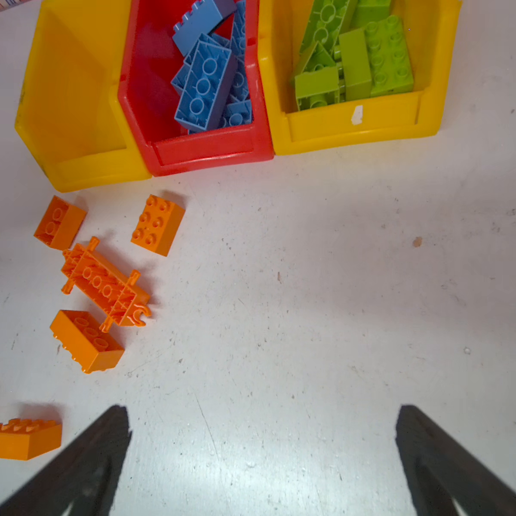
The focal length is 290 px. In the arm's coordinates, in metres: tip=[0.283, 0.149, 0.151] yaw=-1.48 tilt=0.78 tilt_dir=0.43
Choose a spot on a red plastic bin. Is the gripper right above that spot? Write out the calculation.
Red plastic bin: pixel (173, 151)
Going straight down, the gripper lands at: (313, 374)
Offset right in the picture ≈ -0.107 m
Offset up in the picture ≈ 0.175 m
Picture right, in the arm's axes = (cos(yaw), sin(yaw)) = (cos(-1.48), sin(-1.48)) = (0.091, -0.996)
Picture up, in the arm's axes = (-sin(yaw), cos(yaw)) = (0.996, 0.091)
Move = offset right × picture right + offset up × picture up = -0.107 × (0.091, -0.996) + 0.175 × (0.996, 0.091) = (0.165, 0.122) m
Goal = tip + move = (0.283, 0.149) + (0.165, 0.122) = (0.448, 0.271) m
Length of the move = √(0.165² + 0.122²) = 0.205 m
Lined up (within 0.02 m)? 0.205 ≥ 0.02, so no
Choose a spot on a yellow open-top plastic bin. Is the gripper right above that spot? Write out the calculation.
Yellow open-top plastic bin: pixel (72, 127)
Going straight down, the gripper lands at: (313, 374)
Offset right in the picture ≈ -0.247 m
Offset up in the picture ≈ 0.240 m
Picture right, in the arm's axes = (cos(yaw), sin(yaw)) = (cos(-1.48), sin(-1.48)) = (0.091, -0.996)
Picture up, in the arm's axes = (-sin(yaw), cos(yaw)) = (0.996, 0.091)
Move = offset right × picture right + offset up × picture up = -0.247 × (0.091, -0.996) + 0.240 × (0.996, 0.091) = (0.217, 0.268) m
Goal = tip + move = (0.283, 0.149) + (0.217, 0.268) = (0.500, 0.417) m
Length of the move = √(0.217² + 0.268²) = 0.345 m
Lined up (within 0.02 m)? 0.345 ≥ 0.02, so no
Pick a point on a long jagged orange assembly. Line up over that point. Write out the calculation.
Long jagged orange assembly: pixel (101, 282)
Going straight down, the gripper lands at: (313, 374)
Offset right in the picture ≈ -0.191 m
Offset up in the picture ≈ 0.075 m
Picture right, in the arm's axes = (cos(yaw), sin(yaw)) = (cos(-1.48), sin(-1.48)) = (0.091, -0.996)
Picture up, in the arm's axes = (-sin(yaw), cos(yaw)) = (0.996, 0.091)
Move = offset right × picture right + offset up × picture up = -0.191 × (0.091, -0.996) + 0.075 × (0.996, 0.091) = (0.057, 0.197) m
Goal = tip + move = (0.283, 0.149) + (0.057, 0.197) = (0.340, 0.346) m
Length of the move = √(0.057² + 0.197²) = 0.205 m
Lined up to begin with (within 0.02 m)? 0.205 ≥ 0.02, so no
